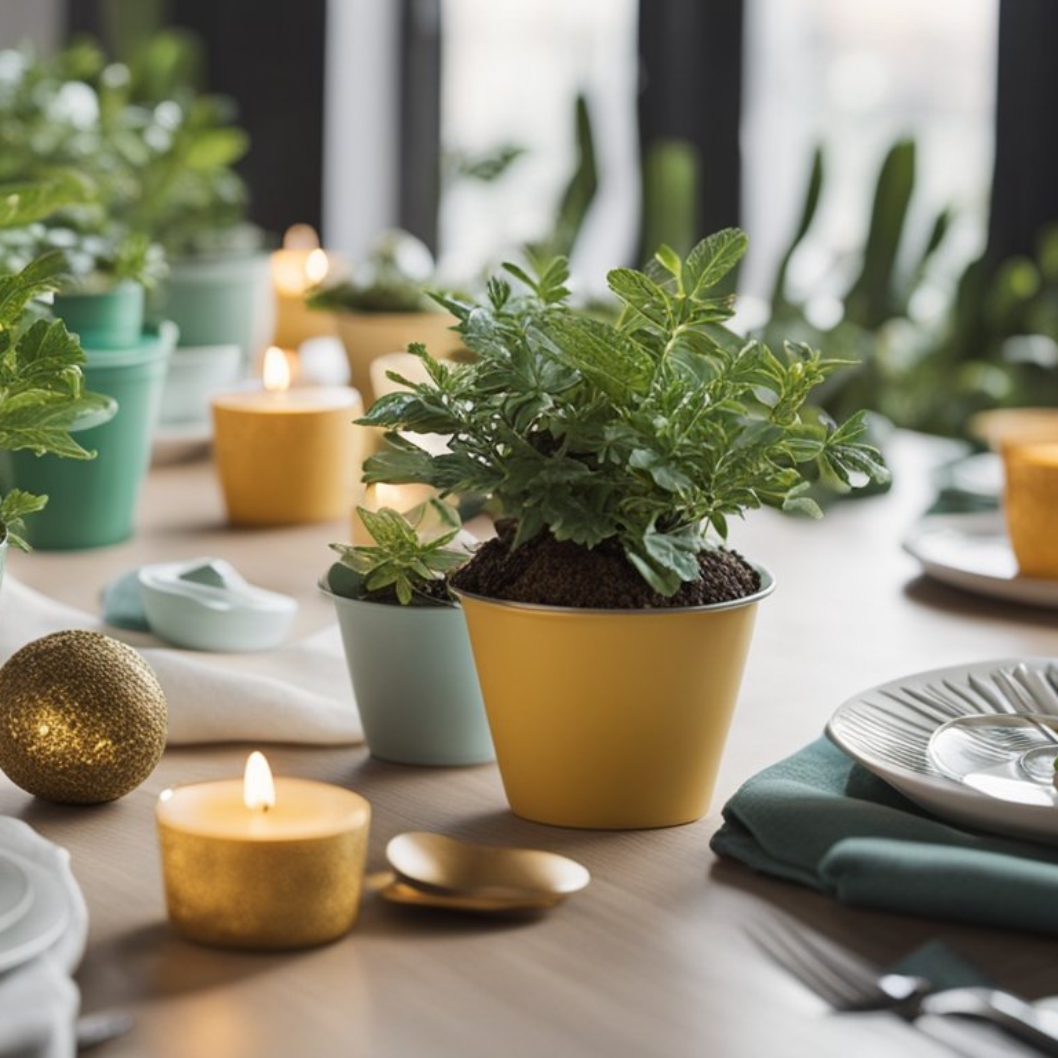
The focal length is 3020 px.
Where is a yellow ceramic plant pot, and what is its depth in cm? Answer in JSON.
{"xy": [609, 707], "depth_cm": 106.4}
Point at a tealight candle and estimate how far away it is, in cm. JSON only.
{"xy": [263, 860], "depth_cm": 96.5}
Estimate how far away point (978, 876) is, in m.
0.985
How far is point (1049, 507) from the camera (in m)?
1.420
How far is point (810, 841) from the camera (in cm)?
103.9
